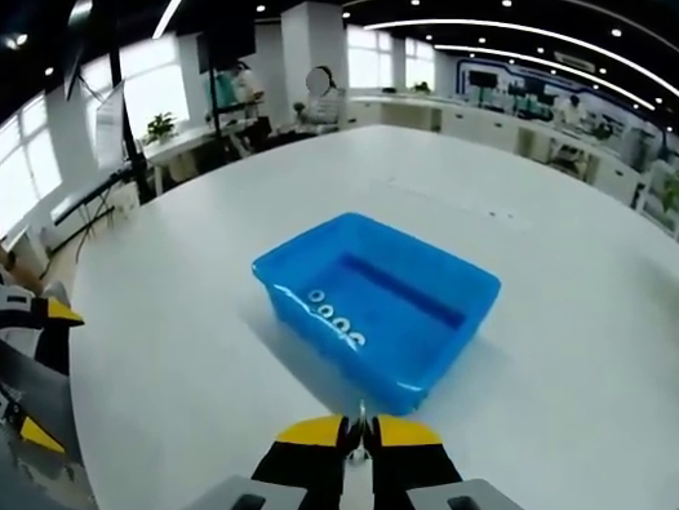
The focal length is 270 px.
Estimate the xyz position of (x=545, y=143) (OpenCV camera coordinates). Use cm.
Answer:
(280.1, -166.4, 278.8)

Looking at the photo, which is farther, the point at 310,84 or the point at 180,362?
the point at 310,84

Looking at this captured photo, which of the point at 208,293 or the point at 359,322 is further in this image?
the point at 208,293

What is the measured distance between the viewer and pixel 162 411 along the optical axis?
0.160 meters

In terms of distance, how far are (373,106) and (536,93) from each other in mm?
3489

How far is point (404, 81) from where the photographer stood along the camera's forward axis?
5.198 meters

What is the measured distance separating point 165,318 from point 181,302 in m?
0.025

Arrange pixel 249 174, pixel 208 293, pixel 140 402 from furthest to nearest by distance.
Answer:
pixel 249 174, pixel 208 293, pixel 140 402

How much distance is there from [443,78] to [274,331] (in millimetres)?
7202

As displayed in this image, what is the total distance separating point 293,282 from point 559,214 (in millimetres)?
475

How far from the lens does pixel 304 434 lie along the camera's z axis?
7.7 cm

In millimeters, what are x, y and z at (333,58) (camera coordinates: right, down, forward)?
(-143, -3109, 3496)

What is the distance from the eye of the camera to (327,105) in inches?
80.53

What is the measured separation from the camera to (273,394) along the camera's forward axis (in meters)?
0.176

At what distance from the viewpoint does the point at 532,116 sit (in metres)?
3.681

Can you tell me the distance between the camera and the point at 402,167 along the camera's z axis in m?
0.559

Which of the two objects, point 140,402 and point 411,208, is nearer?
point 140,402

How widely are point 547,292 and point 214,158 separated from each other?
261.4 centimetres

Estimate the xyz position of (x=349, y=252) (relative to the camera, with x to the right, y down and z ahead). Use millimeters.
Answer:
(10, -3, 289)

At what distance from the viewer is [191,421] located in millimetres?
156

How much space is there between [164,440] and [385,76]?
21.139ft

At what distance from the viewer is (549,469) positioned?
98 mm

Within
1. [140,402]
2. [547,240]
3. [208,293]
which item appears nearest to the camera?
[140,402]
